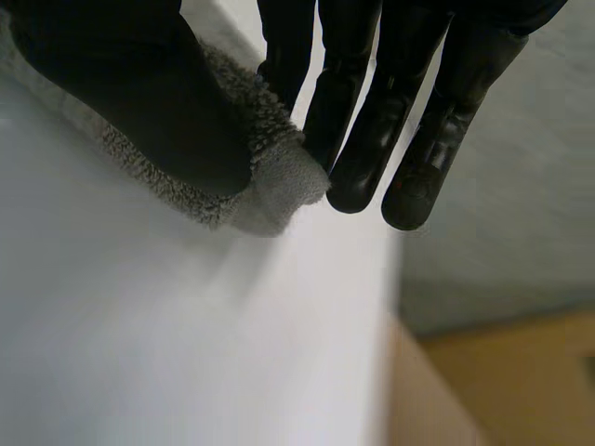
- In three-dimensional space, how far apart are the spot at pixel (40, 249) and the spot at pixel (456, 358)? Tell me briefly.
- 919 mm or so.
- Work out which of the spot at pixel (456, 358) and the spot at pixel (82, 346) is closer to the camera. Tell me briefly.
- The spot at pixel (82, 346), I think.
- Check if the spot at pixel (290, 265) is closer to camera than the spot at pixel (40, 249).
- No.
- Depth of the spot at pixel (172, 270) from the viewer? Tell me briefly.
- Looks like 141 mm.
- What distance separates the spot at pixel (581, 267) from the camera? Tell me briefly.
- Roughly 683 mm.
